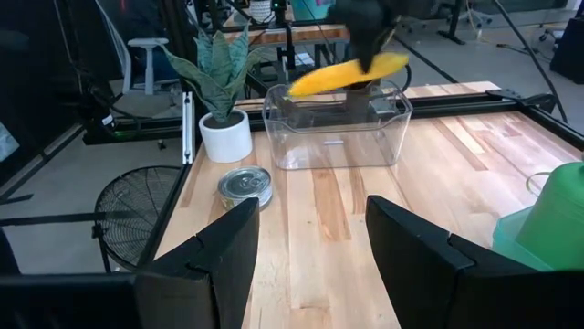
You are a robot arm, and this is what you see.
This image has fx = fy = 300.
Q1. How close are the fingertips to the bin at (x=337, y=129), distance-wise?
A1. About 15.7 in from the bin at (x=337, y=129).

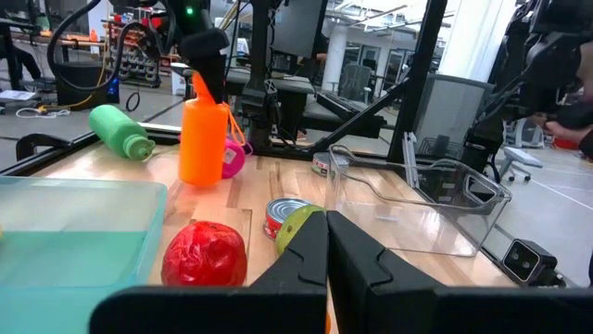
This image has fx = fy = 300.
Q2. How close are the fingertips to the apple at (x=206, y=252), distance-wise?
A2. About 7.7 in from the apple at (x=206, y=252).

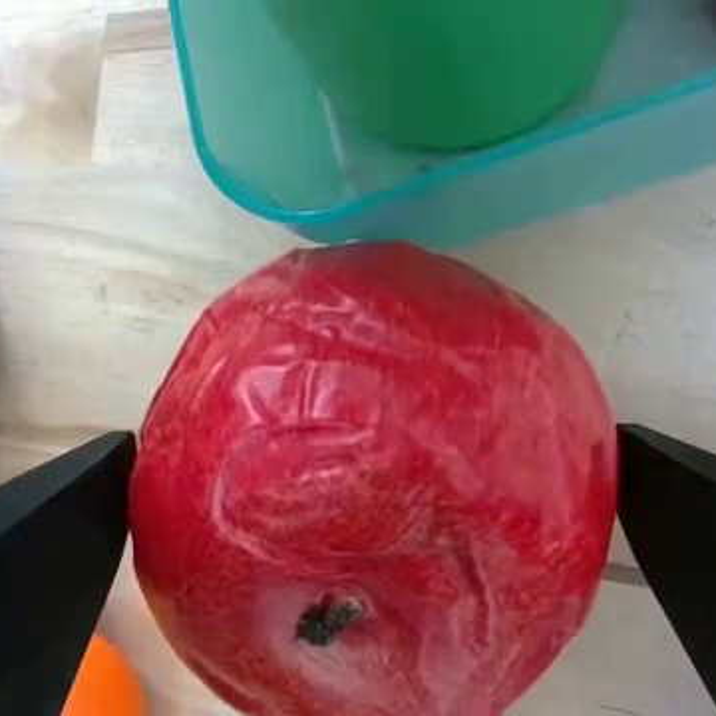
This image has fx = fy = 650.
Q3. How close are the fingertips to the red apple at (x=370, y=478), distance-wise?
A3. About 1.5 in from the red apple at (x=370, y=478).

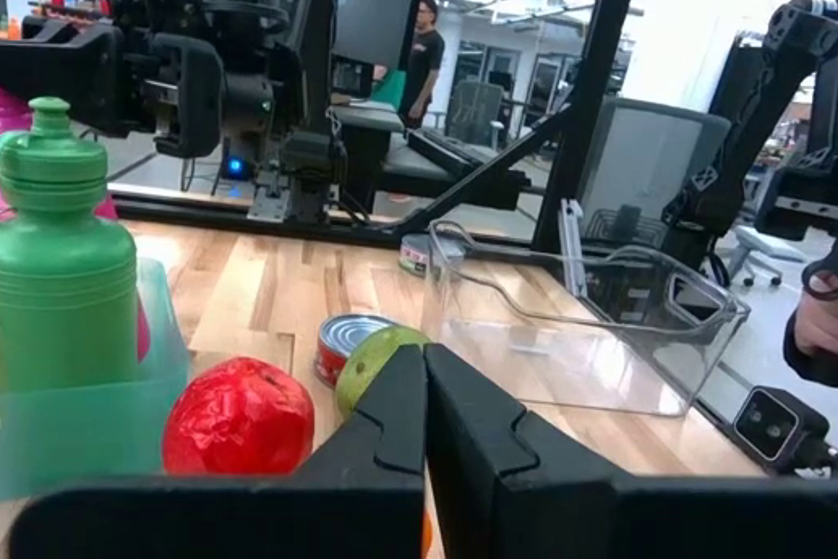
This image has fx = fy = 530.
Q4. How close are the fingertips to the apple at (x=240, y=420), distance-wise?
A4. About 6.9 in from the apple at (x=240, y=420).

